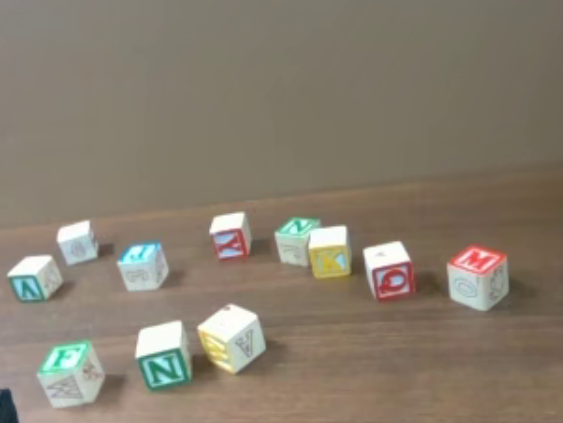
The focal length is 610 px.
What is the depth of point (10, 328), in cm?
51.0
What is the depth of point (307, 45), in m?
0.582
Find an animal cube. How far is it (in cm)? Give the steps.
Position in the image: (230, 330)
Edges: (209, 357), (257, 318)
Apparent size = √((257 − 209)² + (357 − 318)²) = 62 px
Real size ≈ 4.2 cm
Depth = focal length × real size / apparent size = 610 × 4.2 / 62 = 41.3 cm
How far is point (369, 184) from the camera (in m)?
0.638
